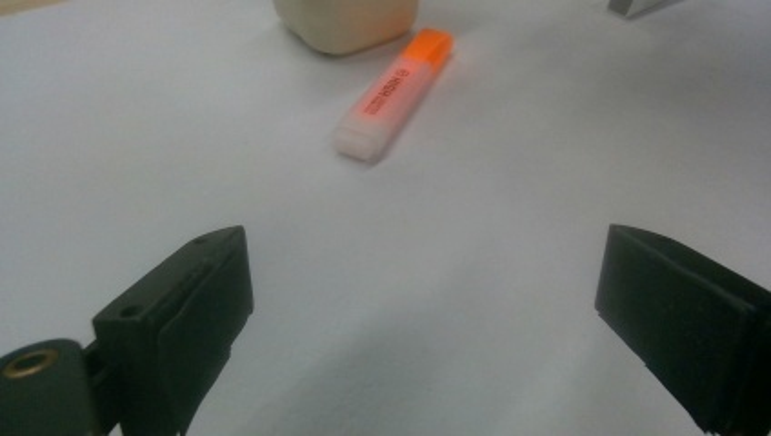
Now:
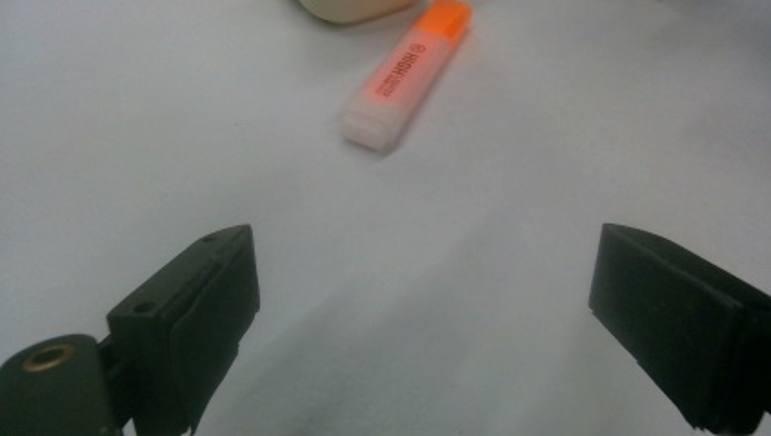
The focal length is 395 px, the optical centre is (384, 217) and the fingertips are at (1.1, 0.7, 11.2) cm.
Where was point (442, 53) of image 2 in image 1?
[425, 76]
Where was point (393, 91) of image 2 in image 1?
[379, 110]
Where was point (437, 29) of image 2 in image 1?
[420, 56]
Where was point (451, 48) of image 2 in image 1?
[434, 71]
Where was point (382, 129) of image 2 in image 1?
[370, 142]
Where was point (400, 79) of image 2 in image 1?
[386, 99]
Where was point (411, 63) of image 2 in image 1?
[395, 85]
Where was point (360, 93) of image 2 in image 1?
[351, 112]
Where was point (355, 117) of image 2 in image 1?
[345, 132]
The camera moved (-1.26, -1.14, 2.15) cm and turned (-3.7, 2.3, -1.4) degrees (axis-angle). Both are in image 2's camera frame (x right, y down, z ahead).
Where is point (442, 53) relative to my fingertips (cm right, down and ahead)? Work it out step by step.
Match in image 1: (425, 76)
Lens distortion: small
Without the rotation = (425, 76) rotated by (3.7, -2.3, 1.4) degrees = (414, 48)
Shift in x = 414 - 442 = -28 px
Pixels from centre = 414 - 384 = 30 px
Depth = (focal length * move right - pixels from centre * move ahead) / shift = (395 * (-1.26) - 30 * 2.15) / (-28) = (-497.7 - 64.5) / (-28) = -562.2 / (-28) = 20.1 cm
Right of the camera = (x - centre x) * depth / focal length = (442 - 384) * 20.1 / 395 = 3.0 cm
Down from the camera = (y - centre y) * depth / focal length = (53 - 217) * 20.1 / 395 = -8.3 cm
Offset = (right, down, depth) - fingertips = (3.0, -8.3, 20.1) - (1.1, 0.7, 11.2) = (1.9, -9.0, 8.9) cm
Would closing now pinch that exact spot? no
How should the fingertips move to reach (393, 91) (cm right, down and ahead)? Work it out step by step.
Match in image 1: (379, 110)
Lens distortion: small
Without the rotation = (379, 110) rotated by (3.7, -2.3, 1.4) degrees = (366, 82)
Shift in x = 366 - 393 = -27 px
Pixels from centre = 366 - 384 = -18 px
Depth = (focal length * move right - pixels from centre * move ahead) / shift = (395 * (-1.26) - (-18) * 2.15) / (-27) = (-497.7 - (-38.7)) / (-27) = -459 / (-27) = 17.0 cm
Right of the camera = (x - centre x) * depth / focal length = (393 - 384) * 17.0 / 395 = 0.4 cm
Down from the camera = (y - centre y) * depth / focal length = (91 - 217) * 17.0 / 395 = -5.4 cm
Offset = (right, down, depth) - fingertips = (0.4, -5.4, 17.0) - (1.1, 0.7, 11.2) = (-0.7, -6.1, 5.8) cm
Would closing now pinch that exact spot? no
